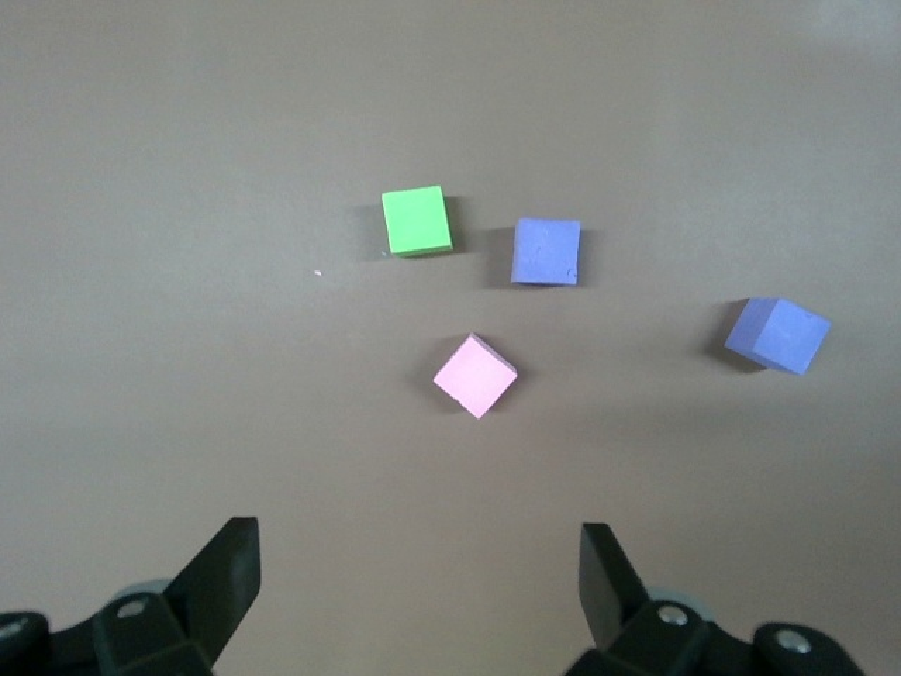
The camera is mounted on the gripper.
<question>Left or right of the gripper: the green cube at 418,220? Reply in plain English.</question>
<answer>Relative to my fingers, the green cube at 418,220 is on my left.</answer>
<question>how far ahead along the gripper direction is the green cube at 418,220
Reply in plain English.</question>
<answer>For the fingertips to be even with the green cube at 418,220, the arm must advance 38.7cm.</answer>
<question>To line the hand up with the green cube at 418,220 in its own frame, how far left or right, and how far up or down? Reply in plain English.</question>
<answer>The sideways and vertical offset from the gripper's axis to the green cube at 418,220 is 2.6cm to the left and 15.0cm up.</answer>
